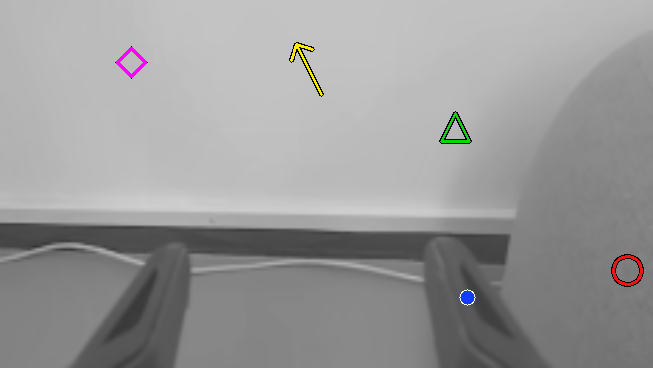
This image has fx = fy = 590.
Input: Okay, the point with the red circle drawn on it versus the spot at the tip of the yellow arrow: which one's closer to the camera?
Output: The point with the red circle drawn on it, by the look of it.
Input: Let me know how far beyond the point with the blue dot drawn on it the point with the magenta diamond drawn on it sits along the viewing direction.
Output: Around 46.4 cm, I think.
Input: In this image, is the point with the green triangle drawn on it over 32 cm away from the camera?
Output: yep
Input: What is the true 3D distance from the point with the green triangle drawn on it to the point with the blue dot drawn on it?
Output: Just about 49.4 cm.
